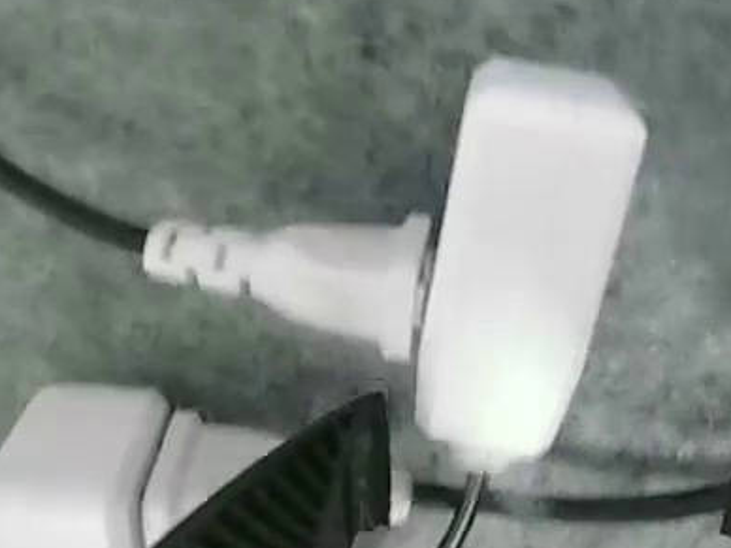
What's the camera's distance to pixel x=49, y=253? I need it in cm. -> 20.7 cm.
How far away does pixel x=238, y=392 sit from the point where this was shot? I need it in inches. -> 8.4 in.
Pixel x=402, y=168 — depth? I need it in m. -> 0.192 m.
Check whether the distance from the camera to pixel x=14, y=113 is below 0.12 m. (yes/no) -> No.
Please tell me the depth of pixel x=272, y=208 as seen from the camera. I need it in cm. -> 19.8 cm.
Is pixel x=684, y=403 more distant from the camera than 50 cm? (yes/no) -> No.
